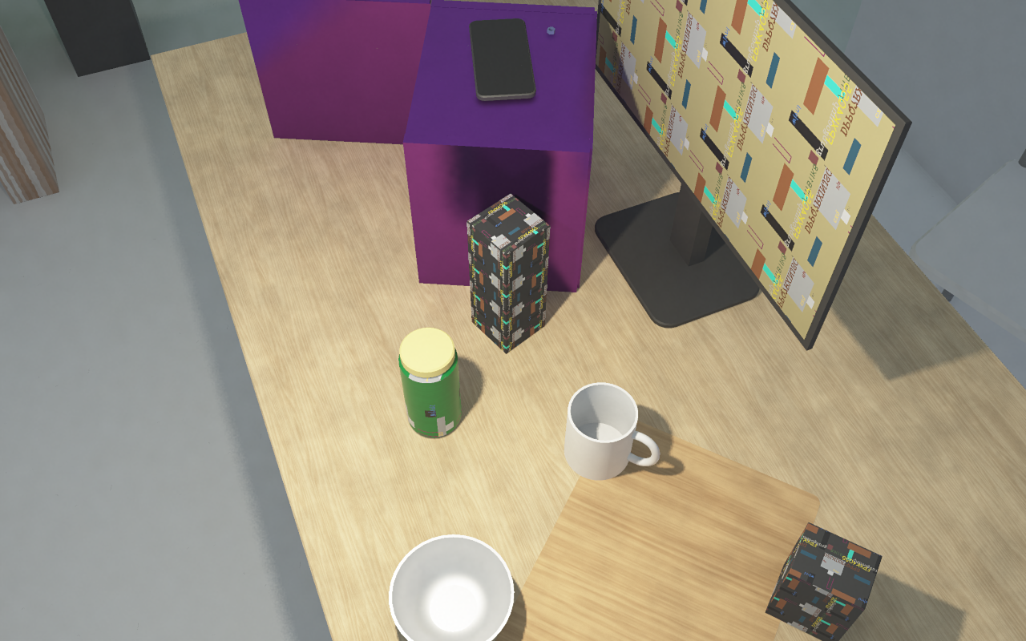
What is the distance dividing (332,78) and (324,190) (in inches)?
6.61

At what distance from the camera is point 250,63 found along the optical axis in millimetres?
1656

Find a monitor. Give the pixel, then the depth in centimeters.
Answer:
(744, 156), 111.9 centimeters

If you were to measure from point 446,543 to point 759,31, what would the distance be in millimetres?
653

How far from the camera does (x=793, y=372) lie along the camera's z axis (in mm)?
1280

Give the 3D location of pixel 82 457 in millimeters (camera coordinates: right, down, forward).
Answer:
(-949, 301, 2124)

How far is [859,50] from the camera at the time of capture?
2768 millimetres

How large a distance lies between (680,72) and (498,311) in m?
0.375

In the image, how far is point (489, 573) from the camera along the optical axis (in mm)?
1090

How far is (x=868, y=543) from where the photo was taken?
1.136m

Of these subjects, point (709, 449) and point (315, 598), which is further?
point (315, 598)

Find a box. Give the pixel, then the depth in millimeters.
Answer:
[508, 272], 1160 millimeters

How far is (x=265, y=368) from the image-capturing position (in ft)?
4.199

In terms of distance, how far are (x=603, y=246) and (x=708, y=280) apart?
6.24 inches

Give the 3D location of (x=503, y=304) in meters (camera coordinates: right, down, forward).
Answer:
(-0.012, -0.021, 1.212)

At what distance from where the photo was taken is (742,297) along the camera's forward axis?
52.86 inches

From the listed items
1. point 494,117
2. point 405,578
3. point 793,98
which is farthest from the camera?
point 494,117

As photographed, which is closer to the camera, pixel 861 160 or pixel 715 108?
pixel 861 160

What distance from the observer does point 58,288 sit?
240.7 cm
